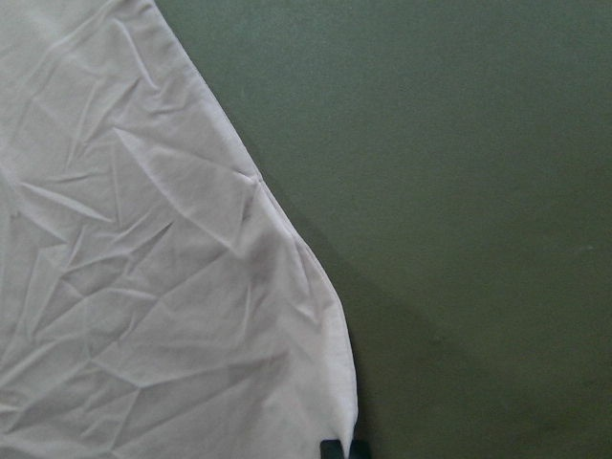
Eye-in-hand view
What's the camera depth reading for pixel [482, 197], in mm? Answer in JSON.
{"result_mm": 194}
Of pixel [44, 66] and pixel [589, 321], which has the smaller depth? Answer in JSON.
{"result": "pixel [589, 321]"}
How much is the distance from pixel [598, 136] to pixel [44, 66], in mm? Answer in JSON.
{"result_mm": 268}
